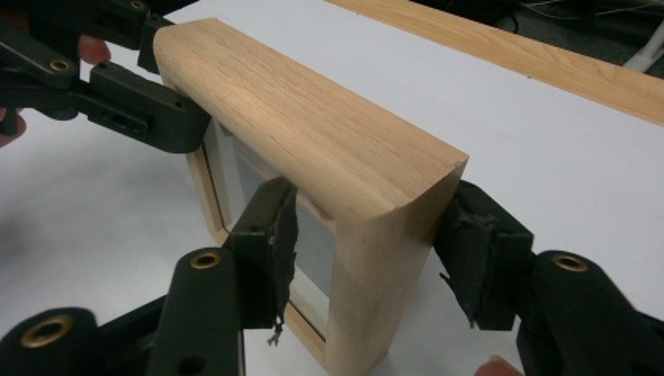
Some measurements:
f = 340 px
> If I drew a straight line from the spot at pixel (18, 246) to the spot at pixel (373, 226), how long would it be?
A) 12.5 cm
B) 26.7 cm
B) 26.7 cm
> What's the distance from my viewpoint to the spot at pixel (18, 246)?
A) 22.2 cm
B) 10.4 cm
A) 22.2 cm
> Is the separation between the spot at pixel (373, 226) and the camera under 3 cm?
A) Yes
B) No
B) No
